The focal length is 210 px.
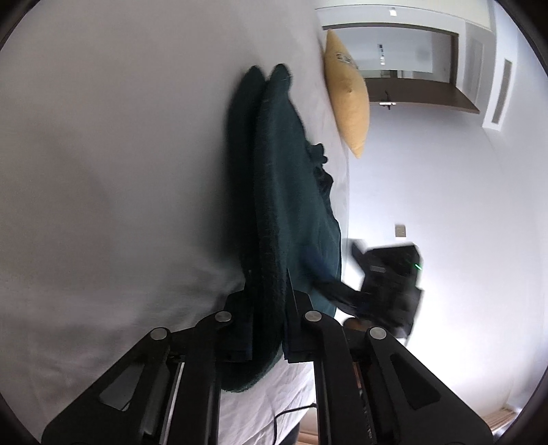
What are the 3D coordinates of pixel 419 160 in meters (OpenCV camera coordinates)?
(1.426, -0.579, 1.530)

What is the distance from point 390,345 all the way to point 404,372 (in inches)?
0.49

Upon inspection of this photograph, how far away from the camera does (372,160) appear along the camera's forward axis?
5.585 feet

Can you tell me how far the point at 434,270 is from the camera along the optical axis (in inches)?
49.93

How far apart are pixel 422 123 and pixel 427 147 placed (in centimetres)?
30.7

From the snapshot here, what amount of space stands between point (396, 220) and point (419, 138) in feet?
3.035

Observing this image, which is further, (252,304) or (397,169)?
(397,169)

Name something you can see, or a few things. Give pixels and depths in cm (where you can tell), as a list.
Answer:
- white bed sheet [120,171]
- yellow cushion [349,106]: 48.5 cm
- thin cable [291,410]
- dark green knitted garment [294,205]

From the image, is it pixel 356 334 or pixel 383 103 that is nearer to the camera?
pixel 356 334

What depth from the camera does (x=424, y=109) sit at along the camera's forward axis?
159.3 centimetres

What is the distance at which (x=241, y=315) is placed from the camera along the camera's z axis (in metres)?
0.085

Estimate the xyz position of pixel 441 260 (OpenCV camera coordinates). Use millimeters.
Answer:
(1424, 308, 1259)

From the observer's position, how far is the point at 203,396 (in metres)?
0.042

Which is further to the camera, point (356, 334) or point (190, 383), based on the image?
point (356, 334)

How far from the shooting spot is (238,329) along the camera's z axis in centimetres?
7.6

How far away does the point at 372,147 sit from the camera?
1730 millimetres

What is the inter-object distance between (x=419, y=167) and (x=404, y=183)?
25.0 cm

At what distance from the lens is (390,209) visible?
154.6cm
